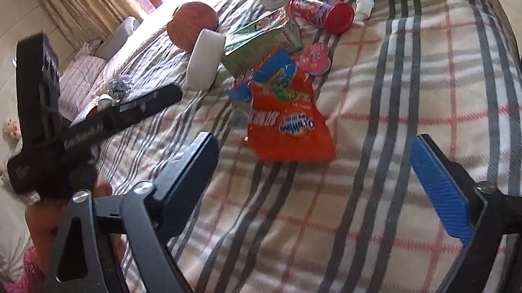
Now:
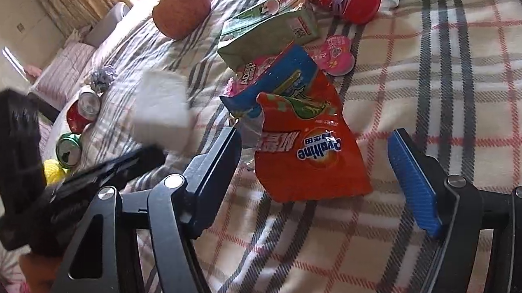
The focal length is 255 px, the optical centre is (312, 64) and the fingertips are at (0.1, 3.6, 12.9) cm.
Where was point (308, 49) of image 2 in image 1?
[295, 55]
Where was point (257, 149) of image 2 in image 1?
[249, 122]
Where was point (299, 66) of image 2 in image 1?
[283, 66]
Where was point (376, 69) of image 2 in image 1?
[345, 68]
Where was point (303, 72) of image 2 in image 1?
[286, 71]
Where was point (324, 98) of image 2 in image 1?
[301, 89]
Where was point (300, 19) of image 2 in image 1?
[285, 34]
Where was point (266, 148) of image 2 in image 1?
[255, 122]
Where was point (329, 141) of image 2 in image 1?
[304, 121]
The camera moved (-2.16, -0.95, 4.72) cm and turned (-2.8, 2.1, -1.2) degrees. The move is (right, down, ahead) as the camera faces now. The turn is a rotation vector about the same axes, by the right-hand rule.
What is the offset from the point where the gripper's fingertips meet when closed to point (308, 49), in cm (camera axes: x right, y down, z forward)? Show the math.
In image 1: (295, 55)
Lens distortion: small
Without the rotation = (295, 55) rotated by (2.8, -2.1, 1.2) degrees = (286, 42)
Parallax in x = 286 - 308 = -22 px
Pixels from centre = 286 - 312 = -26 px
Depth = (focal length × move right - pixels from centre × move ahead) / parallax = (255 × (-2.16) - (-26) × 4.72) / (-22) = (-550.8 - (-122.72)) / (-22) = -428.08 / (-22) = 19.5 cm
Right of the camera = (x - centre x) × depth / focal length = (308 - 312) × 19.5 / 255 = -0.3 cm
Down from the camera = (y - centre y) × depth / focal length = (49 - 64) × 19.5 / 255 = -1.1 cm
From the fingertips = (right, down, depth) - fingertips = (-0.3, -1.1, 19.5) - (0.1, 3.6, 12.9) = (-0.4, -4.7, 6.6) cm
Between the fingers? no
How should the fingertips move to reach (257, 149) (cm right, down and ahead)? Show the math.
In image 1: (249, 122)
Lens distortion: small
Without the rotation = (249, 122) rotated by (2.8, -2.1, 1.2) degrees = (239, 108)
Parallax in y = 108 - 149 = -41 px
Pixels from centre = 108 - 64 = 44 px
Depth = (focal length × move down - pixels from centre × move ahead) / parallax = (255 × (-0.95) - 44 × 4.72) / (-41) = (-242.25 - 207.68) / (-41) = -449.93 / (-41) = 11.0 cm
Right of the camera ≈ -2.5 cm
Down from the camera ≈ 3.9 cm
From the fingertips = (right, down, depth) - fingertips = (-2.5, 3.9, 11.0) - (0.1, 3.6, 12.9) = (-2.6, 0.3, -1.9) cm
Between the fingers? maybe
